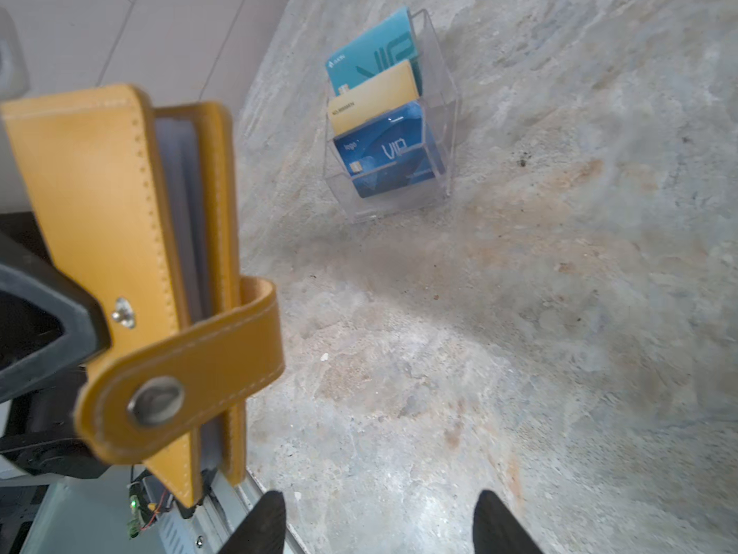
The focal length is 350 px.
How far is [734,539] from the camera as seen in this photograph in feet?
0.457

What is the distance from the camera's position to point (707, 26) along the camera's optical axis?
22.0 centimetres

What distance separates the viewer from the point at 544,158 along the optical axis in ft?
0.834

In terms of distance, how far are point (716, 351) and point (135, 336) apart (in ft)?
0.800

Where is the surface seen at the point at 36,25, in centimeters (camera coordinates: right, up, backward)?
(-44.1, 31.2, -50.6)

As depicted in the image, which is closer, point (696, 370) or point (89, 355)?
point (89, 355)

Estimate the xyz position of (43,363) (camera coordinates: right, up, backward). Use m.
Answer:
(-0.118, -0.030, -0.127)

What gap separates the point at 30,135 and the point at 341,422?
246 mm

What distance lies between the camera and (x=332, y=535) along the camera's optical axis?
254mm

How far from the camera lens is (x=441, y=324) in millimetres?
258

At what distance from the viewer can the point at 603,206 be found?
0.219m

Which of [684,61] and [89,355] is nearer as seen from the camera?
[89,355]

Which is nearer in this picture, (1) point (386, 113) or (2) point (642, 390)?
(2) point (642, 390)

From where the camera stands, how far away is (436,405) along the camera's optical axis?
239 mm

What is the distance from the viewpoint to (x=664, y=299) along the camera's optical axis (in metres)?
0.184

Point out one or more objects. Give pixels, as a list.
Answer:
- clear stand (448, 108)

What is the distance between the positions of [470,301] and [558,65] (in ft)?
0.580

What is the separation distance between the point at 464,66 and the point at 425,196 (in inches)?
4.75
